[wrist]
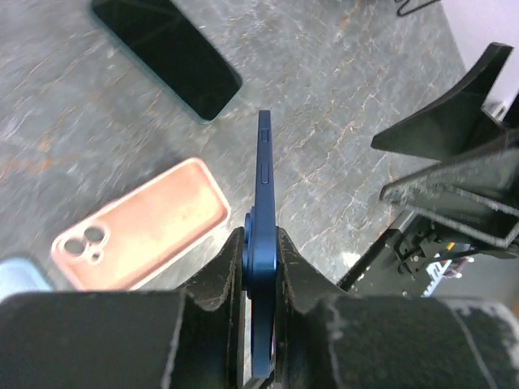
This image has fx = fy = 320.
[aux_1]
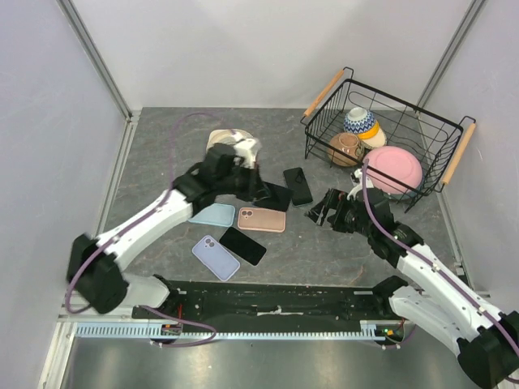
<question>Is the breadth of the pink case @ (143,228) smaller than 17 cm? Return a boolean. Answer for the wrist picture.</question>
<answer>true</answer>
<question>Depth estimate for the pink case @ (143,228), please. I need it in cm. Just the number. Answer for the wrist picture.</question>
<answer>29.6</answer>
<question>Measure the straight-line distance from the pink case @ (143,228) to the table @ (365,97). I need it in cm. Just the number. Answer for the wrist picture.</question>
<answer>33.7</answer>
